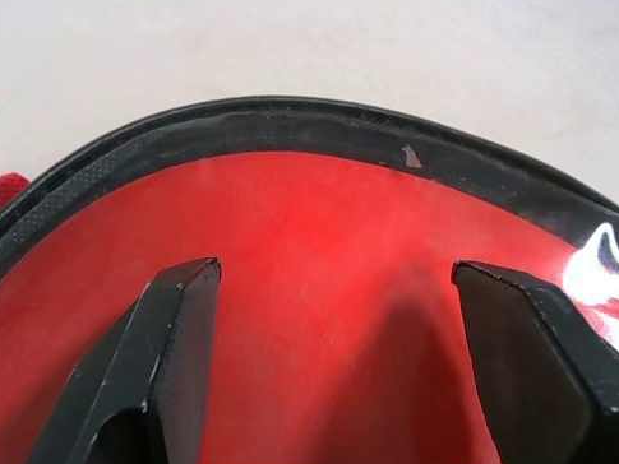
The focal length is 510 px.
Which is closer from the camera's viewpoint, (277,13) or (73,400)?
(73,400)

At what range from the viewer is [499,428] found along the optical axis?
0.081 meters

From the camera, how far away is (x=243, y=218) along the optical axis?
125mm

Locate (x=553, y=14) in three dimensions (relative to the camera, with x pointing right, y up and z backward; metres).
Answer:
(0.098, 0.087, -0.203)

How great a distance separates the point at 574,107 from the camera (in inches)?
7.03

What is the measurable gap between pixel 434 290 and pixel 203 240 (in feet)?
0.187

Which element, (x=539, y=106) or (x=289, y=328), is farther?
(x=539, y=106)

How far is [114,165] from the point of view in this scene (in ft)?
0.396

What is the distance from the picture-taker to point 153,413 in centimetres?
6.0

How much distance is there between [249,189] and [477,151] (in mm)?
64

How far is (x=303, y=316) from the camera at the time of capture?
0.375ft

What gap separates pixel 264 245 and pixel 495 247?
5.7 centimetres

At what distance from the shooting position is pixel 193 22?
17.3 centimetres

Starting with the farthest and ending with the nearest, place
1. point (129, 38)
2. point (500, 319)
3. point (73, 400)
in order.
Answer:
point (129, 38), point (500, 319), point (73, 400)

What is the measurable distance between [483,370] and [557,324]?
0.023 metres

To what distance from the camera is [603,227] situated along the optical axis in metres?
0.130

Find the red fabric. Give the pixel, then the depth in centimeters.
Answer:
[323,233], 12.5 centimeters

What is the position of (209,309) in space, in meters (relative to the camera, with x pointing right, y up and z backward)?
(-0.020, -0.015, -0.099)
